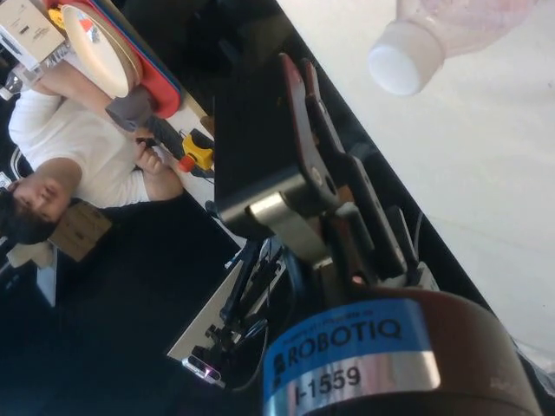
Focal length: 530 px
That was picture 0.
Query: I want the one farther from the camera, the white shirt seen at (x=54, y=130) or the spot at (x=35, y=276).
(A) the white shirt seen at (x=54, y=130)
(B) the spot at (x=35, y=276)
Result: B
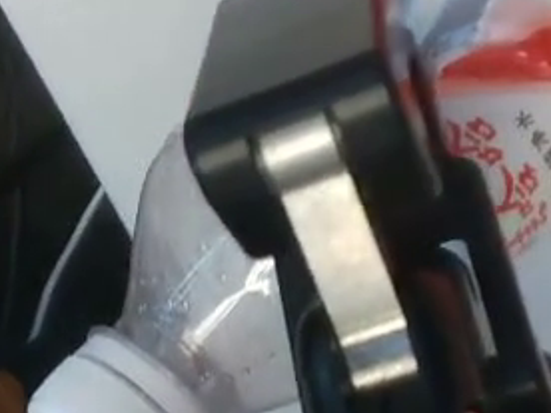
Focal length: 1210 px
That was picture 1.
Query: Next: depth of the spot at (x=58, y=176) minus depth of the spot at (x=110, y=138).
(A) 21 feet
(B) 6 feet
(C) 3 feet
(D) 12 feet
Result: C
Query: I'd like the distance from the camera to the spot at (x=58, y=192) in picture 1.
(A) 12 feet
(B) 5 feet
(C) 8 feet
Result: B
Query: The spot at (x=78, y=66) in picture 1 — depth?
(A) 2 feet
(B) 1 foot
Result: A
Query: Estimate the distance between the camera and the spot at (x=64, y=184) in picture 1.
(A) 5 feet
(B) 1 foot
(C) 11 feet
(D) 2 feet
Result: A
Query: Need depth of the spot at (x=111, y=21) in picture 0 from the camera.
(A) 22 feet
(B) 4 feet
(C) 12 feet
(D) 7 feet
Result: B
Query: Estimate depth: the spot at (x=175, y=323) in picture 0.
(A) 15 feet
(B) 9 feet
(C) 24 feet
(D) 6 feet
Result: B
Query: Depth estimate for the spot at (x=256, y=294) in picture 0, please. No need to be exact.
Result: 4 feet
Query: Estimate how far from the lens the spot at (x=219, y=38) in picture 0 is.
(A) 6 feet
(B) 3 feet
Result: A
